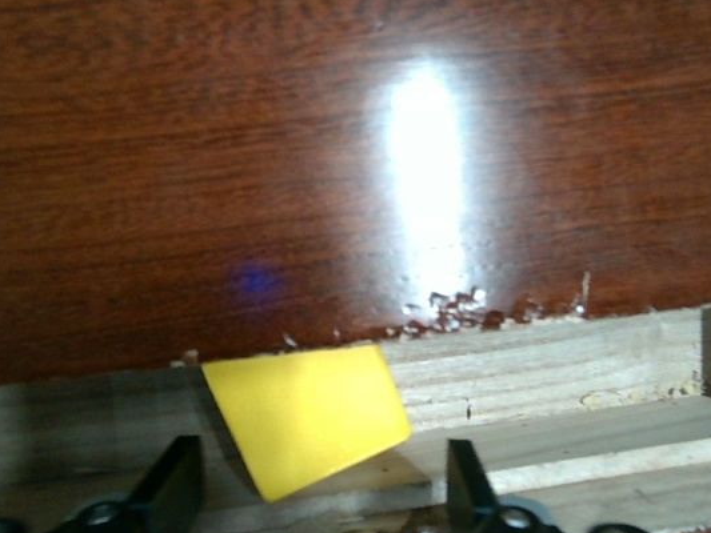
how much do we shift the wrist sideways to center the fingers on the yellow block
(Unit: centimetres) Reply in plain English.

Around 0.5 cm left.

